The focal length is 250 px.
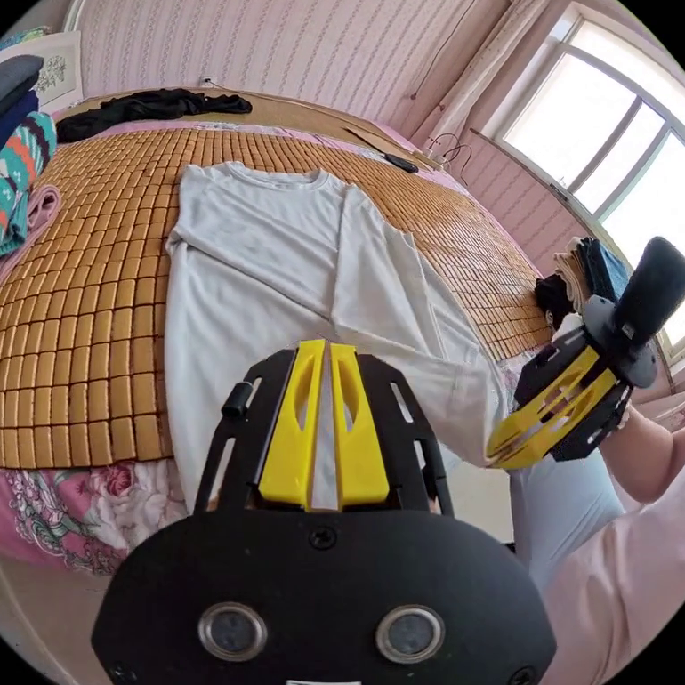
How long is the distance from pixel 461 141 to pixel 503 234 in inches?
44.95

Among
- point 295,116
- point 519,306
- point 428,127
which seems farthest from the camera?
point 428,127

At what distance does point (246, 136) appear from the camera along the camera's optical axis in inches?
20.30

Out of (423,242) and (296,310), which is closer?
(296,310)

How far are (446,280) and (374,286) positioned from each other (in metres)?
0.19

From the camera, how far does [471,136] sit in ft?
4.33

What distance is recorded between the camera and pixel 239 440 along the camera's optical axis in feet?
0.23

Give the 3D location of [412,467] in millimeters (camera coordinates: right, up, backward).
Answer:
(21, -37, -67)

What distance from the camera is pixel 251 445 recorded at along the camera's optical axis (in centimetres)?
7.0

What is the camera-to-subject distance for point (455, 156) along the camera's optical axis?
148.9cm

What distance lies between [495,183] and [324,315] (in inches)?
71.42

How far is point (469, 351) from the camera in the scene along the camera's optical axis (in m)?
0.36

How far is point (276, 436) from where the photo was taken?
2.91 inches

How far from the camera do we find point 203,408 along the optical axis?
0.604 ft

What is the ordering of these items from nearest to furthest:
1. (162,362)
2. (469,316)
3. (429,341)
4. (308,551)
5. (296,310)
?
(308,551) → (162,362) → (296,310) → (429,341) → (469,316)

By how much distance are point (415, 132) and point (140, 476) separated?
2.34 meters

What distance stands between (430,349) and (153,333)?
321 mm

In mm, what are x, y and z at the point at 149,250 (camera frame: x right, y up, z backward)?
(-229, 110, -233)

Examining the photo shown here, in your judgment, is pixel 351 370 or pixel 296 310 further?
pixel 296 310

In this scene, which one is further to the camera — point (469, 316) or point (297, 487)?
point (469, 316)

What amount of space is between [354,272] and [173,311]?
0.23m

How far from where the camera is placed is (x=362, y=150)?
76.4 centimetres

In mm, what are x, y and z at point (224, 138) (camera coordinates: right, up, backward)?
(-297, 524, -470)
